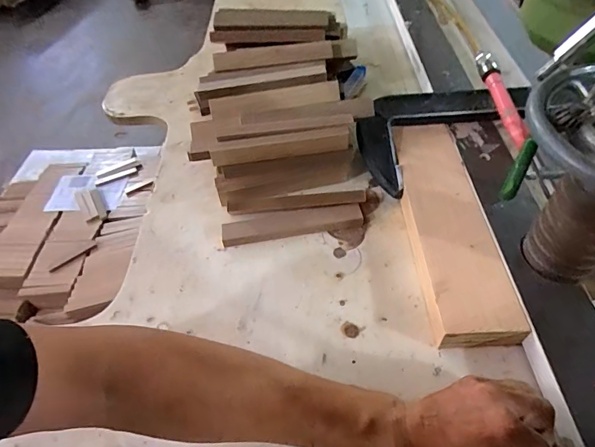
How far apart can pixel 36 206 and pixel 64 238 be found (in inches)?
12.34

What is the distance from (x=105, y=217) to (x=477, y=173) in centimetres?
152.5

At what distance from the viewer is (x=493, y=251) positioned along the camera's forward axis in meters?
0.444

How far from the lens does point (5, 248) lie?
1702mm

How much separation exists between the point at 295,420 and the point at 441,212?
297 millimetres

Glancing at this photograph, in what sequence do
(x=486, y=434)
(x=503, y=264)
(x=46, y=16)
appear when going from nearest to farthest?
(x=486, y=434) < (x=503, y=264) < (x=46, y=16)

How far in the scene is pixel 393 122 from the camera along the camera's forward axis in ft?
1.884

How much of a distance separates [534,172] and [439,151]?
0.403ft

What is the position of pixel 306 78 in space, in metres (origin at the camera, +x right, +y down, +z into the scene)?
(0.012, -0.198, 0.560)

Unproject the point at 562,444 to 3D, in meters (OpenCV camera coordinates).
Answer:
(0.221, 0.183, 0.340)

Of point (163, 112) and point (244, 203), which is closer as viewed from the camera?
point (244, 203)

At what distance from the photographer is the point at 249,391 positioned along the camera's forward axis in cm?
31.0

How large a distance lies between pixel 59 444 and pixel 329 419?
0.258m

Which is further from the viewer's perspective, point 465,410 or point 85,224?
point 85,224

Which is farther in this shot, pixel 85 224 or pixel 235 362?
pixel 85 224

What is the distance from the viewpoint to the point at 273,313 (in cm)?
45.1

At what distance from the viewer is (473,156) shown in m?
0.547

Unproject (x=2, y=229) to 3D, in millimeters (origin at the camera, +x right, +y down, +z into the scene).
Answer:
(-1262, 25, 1750)

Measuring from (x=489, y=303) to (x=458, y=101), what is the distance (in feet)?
1.059

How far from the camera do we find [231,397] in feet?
0.998

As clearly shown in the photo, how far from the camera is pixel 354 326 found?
1.439 ft

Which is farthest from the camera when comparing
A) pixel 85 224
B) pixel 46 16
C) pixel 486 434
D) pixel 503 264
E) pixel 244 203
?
pixel 46 16

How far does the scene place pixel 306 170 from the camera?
1.832 feet
